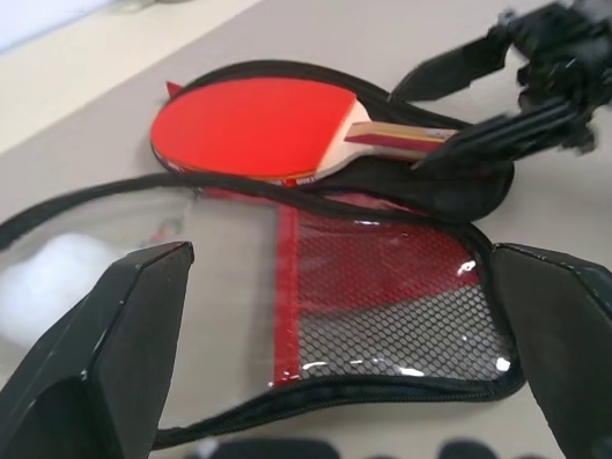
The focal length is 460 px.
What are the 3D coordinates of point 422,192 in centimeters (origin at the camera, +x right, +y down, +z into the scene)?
(7.5, -2.4, 29.4)

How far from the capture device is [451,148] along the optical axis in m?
0.267

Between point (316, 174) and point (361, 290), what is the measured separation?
0.334 ft

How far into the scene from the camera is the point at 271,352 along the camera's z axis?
9.05 inches

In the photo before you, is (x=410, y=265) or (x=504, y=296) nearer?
(x=504, y=296)

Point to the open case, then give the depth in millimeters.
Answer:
(477, 191), 291 millimeters

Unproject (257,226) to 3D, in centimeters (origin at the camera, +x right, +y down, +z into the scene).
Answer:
(-3.2, -0.2, 30.2)

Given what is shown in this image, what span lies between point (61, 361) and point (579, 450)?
0.079 m

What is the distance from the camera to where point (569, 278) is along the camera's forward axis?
7.5 cm

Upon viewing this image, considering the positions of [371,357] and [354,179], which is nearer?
[371,357]

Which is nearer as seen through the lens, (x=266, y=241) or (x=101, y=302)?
(x=101, y=302)

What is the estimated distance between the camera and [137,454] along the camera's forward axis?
0.071 meters

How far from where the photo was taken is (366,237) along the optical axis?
0.278 m

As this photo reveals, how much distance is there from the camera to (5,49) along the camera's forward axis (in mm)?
583

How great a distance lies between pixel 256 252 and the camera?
0.285m

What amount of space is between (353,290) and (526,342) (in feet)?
0.538

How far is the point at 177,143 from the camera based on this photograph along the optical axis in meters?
0.360

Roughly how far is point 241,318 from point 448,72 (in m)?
0.219
